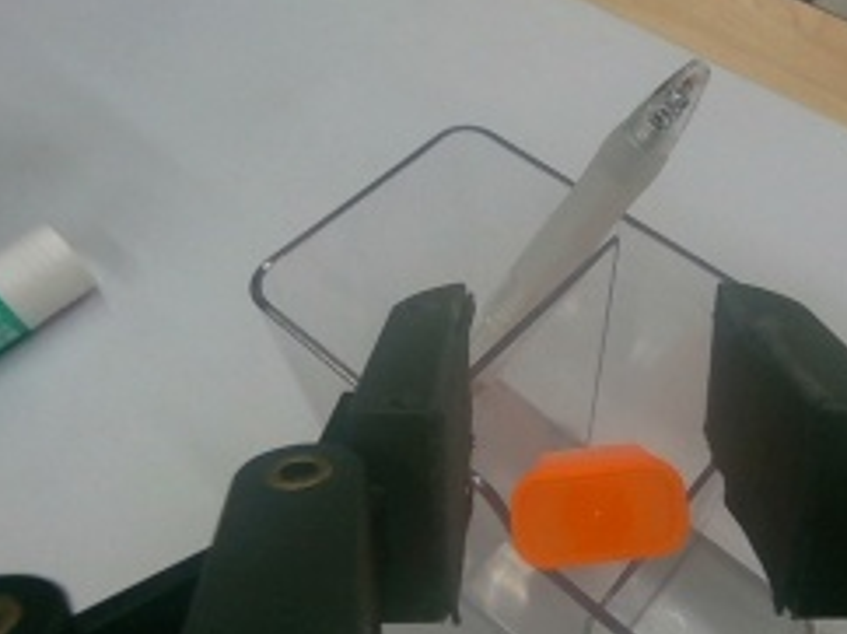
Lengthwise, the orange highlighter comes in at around 2 cm.
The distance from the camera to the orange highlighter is 10 cm.
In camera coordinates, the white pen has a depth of 14 cm.
